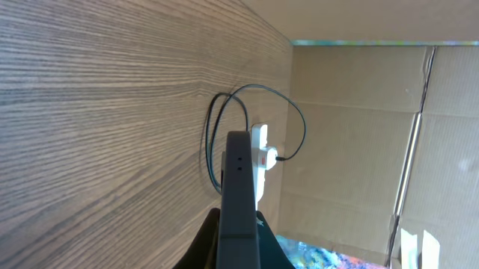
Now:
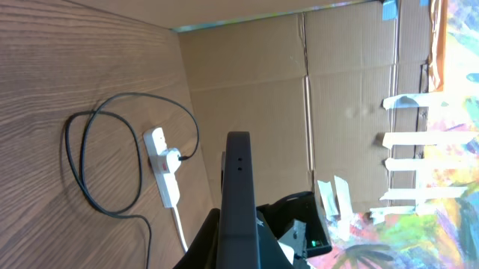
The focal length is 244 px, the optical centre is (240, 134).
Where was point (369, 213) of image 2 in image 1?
out of view
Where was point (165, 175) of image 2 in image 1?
[259, 169]
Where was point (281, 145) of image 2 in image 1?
[368, 177]
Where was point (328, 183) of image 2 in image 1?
[415, 236]
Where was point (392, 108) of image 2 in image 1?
out of view
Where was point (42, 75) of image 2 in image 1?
[212, 53]
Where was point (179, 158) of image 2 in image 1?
[276, 158]
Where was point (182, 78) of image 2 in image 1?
[286, 87]
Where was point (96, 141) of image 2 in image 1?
[225, 119]
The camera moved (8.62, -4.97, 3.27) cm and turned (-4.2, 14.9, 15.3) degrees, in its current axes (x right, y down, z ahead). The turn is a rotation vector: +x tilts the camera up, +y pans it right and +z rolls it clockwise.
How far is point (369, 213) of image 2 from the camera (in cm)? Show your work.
In image 1: out of view, so can't triangulate
Depth by eye ≈ 102.6 cm
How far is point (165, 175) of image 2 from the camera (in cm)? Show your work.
In image 1: (259, 169)
Lens distortion: small
Without the rotation = (259, 169) rotated by (4.2, -14.9, -15.3) degrees = (202, 153)
Disparity in x = 202 - 165 = 37 px
Pixels from centre = 202 - 240 = -38 px
Depth = (focal length · move right - pixels from centre · move ahead) / disparity = (244 · 8.62 - (-38) · 3.27) / 37 = (2103.28 - (-124.26)) / 37 = 2227.54 / 37 = 60.2 cm
